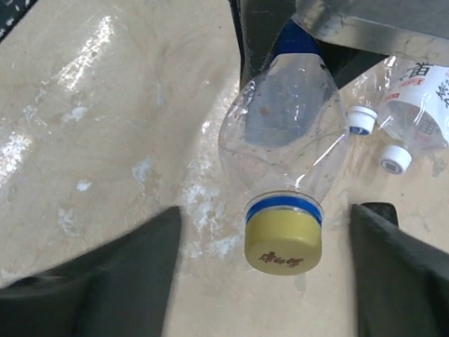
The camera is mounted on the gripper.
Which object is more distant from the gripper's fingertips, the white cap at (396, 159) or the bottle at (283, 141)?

white cap

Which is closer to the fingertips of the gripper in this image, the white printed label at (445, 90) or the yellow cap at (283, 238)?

yellow cap

